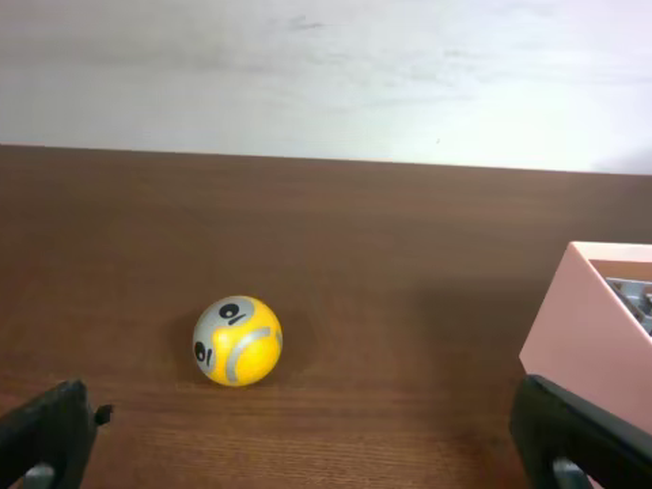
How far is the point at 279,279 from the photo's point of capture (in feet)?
1.290

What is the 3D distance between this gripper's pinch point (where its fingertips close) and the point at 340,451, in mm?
189

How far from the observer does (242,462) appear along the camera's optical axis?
9.92 inches

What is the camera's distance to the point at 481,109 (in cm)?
58.0

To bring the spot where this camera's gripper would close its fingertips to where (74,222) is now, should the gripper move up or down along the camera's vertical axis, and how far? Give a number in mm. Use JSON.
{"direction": "up", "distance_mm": 58}

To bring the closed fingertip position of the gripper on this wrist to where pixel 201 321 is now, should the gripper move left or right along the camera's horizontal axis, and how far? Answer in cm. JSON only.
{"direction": "left", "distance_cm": 7.6}

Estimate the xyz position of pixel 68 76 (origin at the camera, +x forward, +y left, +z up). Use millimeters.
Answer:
(569, 342, 223)

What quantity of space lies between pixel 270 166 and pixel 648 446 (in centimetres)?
55.8

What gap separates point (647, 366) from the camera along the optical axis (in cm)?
21.2

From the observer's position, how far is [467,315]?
0.367 m

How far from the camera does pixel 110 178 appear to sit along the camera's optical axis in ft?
1.776

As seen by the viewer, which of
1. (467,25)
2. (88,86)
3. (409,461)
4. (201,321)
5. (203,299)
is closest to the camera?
(409,461)

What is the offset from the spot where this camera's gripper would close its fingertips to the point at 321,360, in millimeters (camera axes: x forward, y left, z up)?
(224, -1, -50)

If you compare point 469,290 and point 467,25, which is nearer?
point 469,290

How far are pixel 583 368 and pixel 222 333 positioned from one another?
21.4 centimetres

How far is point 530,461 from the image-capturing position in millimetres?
91

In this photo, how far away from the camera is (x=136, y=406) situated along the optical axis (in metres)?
0.278

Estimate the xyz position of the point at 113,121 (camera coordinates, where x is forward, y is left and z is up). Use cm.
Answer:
(59.8, 29.5, 17.1)

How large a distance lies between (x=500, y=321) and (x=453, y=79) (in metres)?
0.336

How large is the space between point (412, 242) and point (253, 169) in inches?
9.62

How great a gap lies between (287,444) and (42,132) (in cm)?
58.6

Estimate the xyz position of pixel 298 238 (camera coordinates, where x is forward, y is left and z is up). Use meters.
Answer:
(0.450, 0.029, 0.006)

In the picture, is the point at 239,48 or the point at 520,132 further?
the point at 520,132

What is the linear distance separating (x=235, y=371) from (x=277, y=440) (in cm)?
4.9

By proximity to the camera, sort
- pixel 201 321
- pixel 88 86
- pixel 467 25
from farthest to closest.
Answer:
1. pixel 88 86
2. pixel 467 25
3. pixel 201 321

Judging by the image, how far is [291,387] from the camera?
297mm

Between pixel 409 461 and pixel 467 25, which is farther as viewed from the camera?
pixel 467 25
